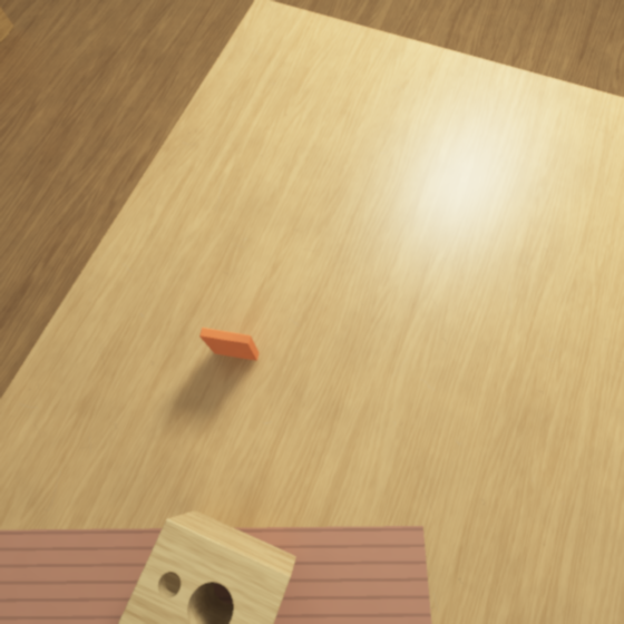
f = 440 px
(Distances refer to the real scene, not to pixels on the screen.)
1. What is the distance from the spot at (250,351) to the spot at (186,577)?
About 0.167 meters
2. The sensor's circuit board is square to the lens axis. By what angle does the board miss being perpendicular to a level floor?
About 70 degrees
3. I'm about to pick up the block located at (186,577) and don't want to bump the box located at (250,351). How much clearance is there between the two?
About 0.131 meters
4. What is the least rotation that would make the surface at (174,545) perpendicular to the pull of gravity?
About 0 degrees
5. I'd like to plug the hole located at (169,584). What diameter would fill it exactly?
About 0.015 meters
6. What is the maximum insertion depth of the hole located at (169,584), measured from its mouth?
About 0.013 meters
